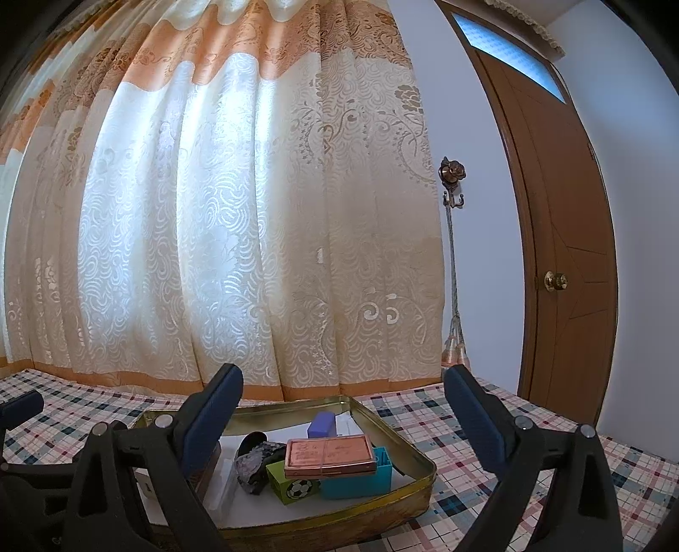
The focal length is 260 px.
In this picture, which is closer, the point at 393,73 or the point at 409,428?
the point at 409,428

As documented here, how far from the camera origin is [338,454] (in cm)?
18.9

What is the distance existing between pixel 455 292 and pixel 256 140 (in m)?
0.515

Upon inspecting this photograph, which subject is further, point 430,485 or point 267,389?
point 267,389

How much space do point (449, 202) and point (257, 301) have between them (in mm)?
457

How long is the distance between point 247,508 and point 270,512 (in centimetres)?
2.2

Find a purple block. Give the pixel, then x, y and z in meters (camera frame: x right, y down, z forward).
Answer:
(321, 425), at (-0.021, 0.128, 0.229)

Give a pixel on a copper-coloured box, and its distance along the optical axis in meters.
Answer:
[331,457], 0.184 meters

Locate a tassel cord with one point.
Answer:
[456,336]

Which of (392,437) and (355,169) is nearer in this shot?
(392,437)

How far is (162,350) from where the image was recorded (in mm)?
381

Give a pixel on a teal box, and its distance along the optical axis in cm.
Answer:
(361, 480), 18.5 cm

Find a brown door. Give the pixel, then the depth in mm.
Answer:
(560, 255), 554 mm

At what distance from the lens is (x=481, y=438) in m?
0.069

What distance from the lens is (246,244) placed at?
0.391 metres

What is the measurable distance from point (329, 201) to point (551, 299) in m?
0.685

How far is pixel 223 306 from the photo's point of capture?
15.54 inches

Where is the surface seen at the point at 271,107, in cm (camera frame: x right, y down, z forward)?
(-14.2, -36.8, 41.0)

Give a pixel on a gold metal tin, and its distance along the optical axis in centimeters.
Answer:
(418,488), 15.6 centimeters

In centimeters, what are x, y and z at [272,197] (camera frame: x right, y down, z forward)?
(-12.0, -16.3, 41.7)

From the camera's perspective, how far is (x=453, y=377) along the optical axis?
0.312 feet

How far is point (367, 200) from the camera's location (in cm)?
41.7

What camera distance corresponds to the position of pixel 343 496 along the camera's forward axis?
185mm
